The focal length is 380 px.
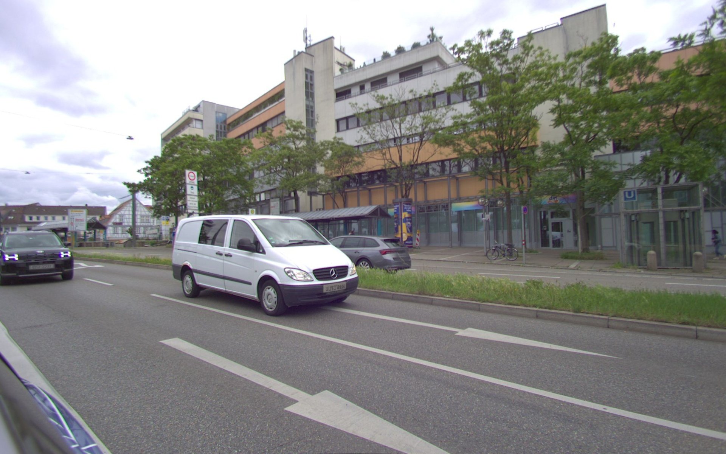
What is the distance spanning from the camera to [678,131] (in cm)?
2041

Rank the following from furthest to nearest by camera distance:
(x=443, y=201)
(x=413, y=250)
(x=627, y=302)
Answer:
(x=443, y=201) → (x=413, y=250) → (x=627, y=302)

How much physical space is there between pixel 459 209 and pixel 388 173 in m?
7.11

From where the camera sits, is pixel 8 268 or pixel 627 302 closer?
pixel 627 302

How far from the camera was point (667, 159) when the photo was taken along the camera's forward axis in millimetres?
17264

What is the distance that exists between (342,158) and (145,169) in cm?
2289

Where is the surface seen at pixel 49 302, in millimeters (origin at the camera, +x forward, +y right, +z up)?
(8641, -7044, -1710)

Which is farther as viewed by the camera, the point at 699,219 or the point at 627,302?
the point at 699,219

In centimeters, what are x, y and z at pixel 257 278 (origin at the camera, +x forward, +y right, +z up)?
(694, -184, -94)

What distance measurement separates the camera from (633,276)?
1429 centimetres

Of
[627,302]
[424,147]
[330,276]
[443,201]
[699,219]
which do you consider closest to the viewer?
[627,302]

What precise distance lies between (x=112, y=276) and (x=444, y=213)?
2924cm

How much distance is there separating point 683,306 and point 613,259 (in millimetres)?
17882

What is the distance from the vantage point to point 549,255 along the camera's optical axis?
25.1 m

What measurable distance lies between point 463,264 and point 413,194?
1868 cm

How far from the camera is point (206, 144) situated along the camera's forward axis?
40005 mm

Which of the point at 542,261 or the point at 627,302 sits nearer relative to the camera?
the point at 627,302

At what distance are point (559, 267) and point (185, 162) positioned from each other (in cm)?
3605

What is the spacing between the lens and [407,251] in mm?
11779

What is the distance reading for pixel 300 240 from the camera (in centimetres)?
854

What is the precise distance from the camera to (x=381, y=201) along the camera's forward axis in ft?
134

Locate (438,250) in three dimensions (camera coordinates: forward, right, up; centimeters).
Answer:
(1207, 261, -77)

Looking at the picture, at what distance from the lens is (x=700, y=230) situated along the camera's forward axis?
1597cm
